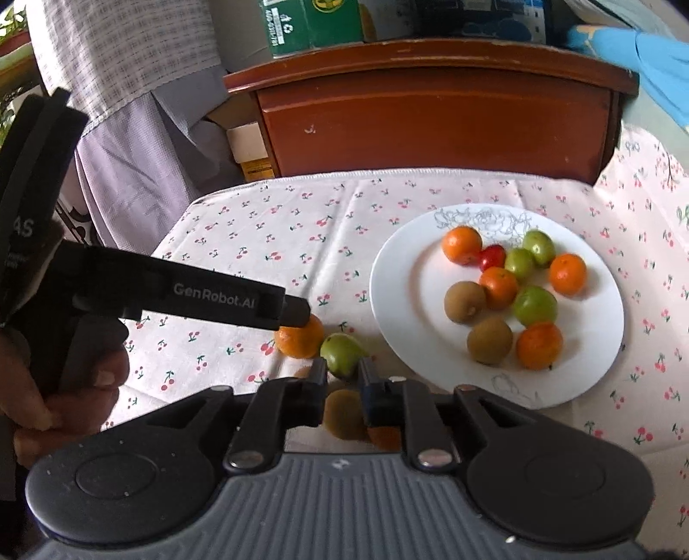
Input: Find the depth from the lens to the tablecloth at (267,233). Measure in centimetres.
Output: 35 cm
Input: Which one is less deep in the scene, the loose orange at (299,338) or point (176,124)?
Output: the loose orange at (299,338)
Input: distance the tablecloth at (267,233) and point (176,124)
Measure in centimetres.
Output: 34 cm
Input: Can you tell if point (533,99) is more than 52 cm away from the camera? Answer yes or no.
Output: no
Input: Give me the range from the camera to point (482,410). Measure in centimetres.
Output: 7 cm
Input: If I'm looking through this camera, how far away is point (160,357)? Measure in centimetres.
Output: 24 cm
